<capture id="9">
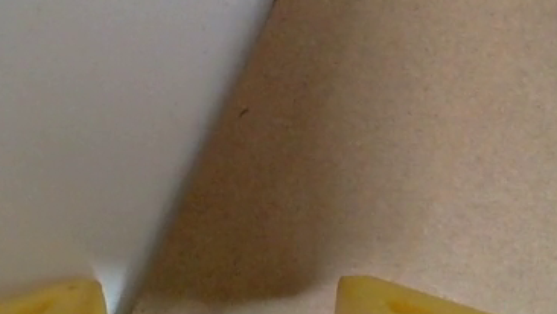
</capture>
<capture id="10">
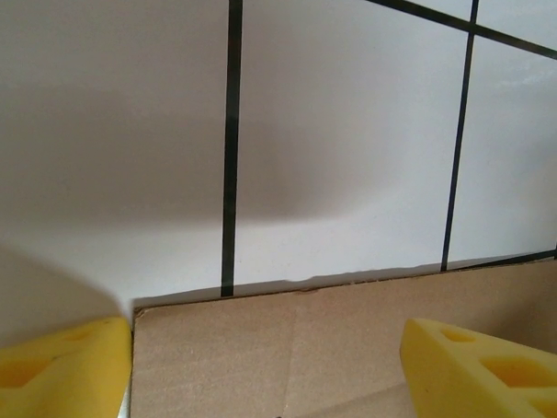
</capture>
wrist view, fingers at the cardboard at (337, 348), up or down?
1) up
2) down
2
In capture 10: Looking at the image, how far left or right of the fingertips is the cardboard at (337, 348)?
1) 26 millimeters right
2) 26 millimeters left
1
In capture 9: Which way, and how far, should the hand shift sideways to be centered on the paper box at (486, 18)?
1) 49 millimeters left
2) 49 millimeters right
2
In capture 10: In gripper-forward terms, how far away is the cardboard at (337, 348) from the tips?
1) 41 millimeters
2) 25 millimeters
2
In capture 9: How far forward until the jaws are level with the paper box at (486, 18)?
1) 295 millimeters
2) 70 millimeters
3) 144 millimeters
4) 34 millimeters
4
